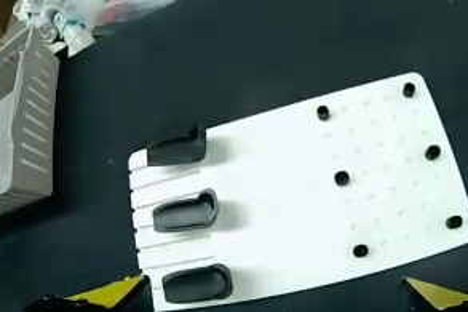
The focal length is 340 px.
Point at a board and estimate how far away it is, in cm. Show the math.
Location: (301, 191)
Opposite edges: (269, 111), (319, 285)
Size in the image = sqrt((319 - 269)^2 + (285 - 111)^2) = 181 px
True size: about 15.9 cm
Depth = focal length * true size / size in the image = 340 * 15.9 / 181 = 29.9 cm
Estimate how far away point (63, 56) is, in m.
0.701
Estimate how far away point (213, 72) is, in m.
0.345
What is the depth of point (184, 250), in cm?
29.0
